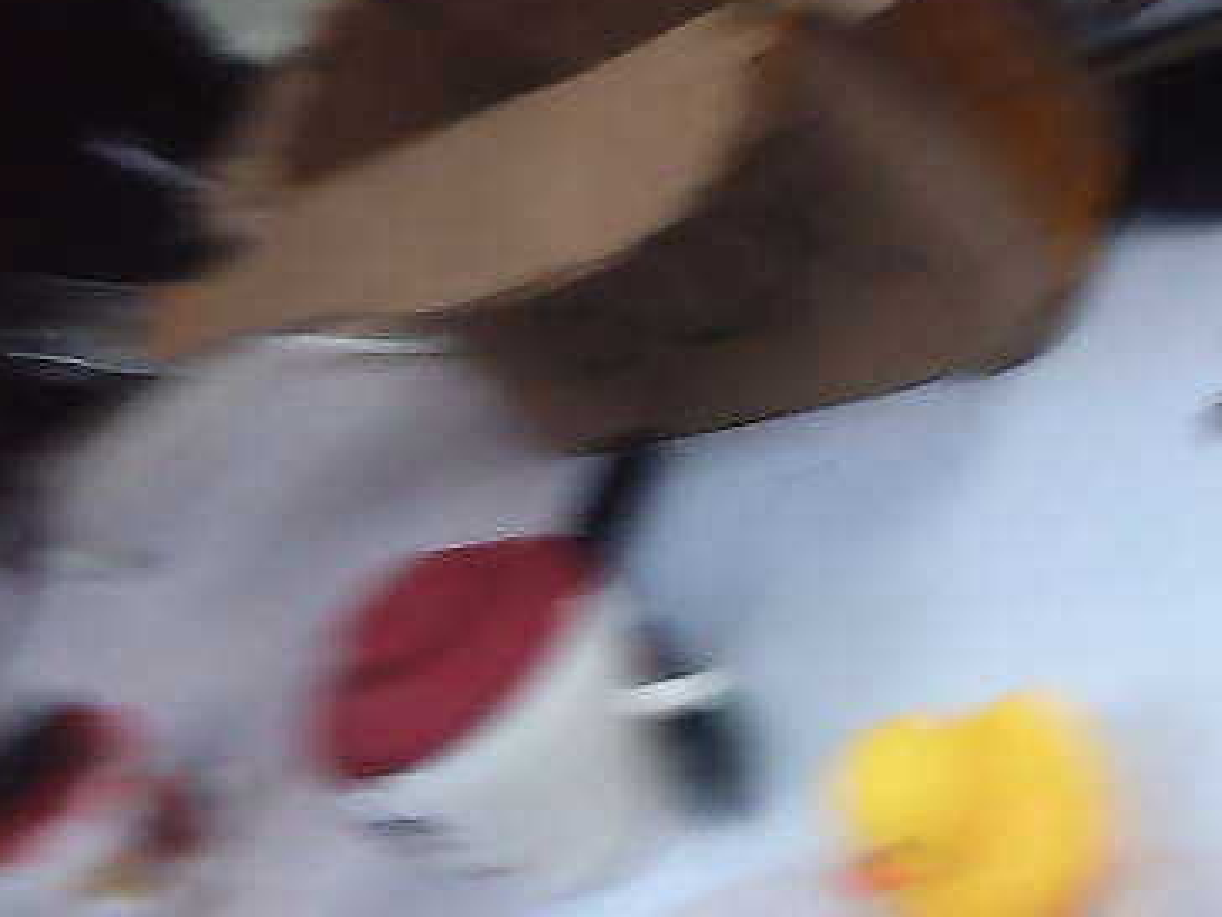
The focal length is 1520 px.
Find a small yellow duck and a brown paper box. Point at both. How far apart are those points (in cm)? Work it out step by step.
Small yellow duck: at (985, 827), depth ≈ 26.3 cm
Brown paper box: at (723, 162), depth ≈ 32.3 cm
Difference in the image plane ≈ 13.2 cm
Depth difference = 32.3 - 26.3 = 6.0 cm
Distance = sqrt(difference in the image plane^2 + depth difference^2) = sqrt(13.2^2 + 6.0^2) = 14.5 cm
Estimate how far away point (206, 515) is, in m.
0.602
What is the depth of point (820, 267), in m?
0.420
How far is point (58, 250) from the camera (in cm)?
67.0
